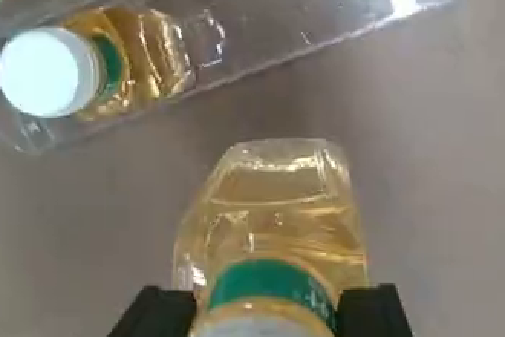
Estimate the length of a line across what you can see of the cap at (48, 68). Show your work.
True size ≈ 3.9 cm
Endpoints: (48, 28), (48, 117)
Apparent size = 117 − 28 = 89 px
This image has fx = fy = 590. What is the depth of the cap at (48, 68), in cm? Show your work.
Distance from the camera = focal length × true size ÷ apparent size = 590 × 3.9 ÷ 89 = 25.9 cm
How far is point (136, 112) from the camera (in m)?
0.428
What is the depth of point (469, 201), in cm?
42.5
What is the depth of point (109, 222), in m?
0.445
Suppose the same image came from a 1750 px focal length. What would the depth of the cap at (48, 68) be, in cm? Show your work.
Distance from the camera = focal length × true size ÷ apparent size = 1750 × 3.9 ÷ 89 = 76.7 cm
